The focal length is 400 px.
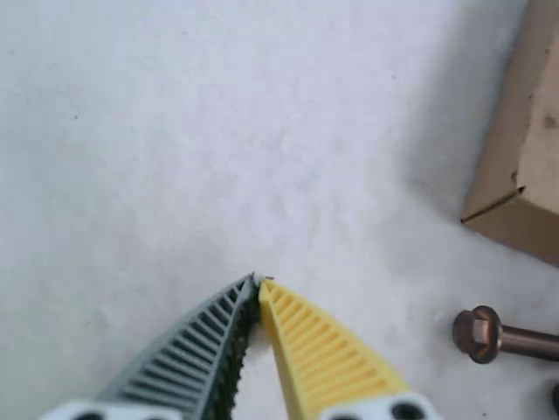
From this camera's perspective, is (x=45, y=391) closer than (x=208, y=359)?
No

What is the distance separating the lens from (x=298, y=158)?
16.0 centimetres

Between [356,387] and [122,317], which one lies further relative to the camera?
[122,317]

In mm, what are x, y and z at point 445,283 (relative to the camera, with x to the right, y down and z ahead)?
(67, 30, 153)

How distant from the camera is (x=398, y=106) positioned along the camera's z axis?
0.169 meters

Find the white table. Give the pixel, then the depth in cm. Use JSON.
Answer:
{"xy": [175, 131], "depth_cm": 15.8}

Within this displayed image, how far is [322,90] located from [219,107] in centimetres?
4.4

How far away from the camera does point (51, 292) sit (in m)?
0.142

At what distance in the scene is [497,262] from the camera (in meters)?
0.157

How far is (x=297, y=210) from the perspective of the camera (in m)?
0.154

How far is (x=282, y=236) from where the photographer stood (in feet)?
0.496

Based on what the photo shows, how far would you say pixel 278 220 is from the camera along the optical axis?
0.501ft

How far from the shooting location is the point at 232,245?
14.9 cm

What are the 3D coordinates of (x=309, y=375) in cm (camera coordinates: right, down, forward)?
(0.9, 4.0, 9.3)

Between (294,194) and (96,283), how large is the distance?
3.15 inches

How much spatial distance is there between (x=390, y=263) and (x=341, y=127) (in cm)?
5.9

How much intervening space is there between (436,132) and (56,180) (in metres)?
0.153
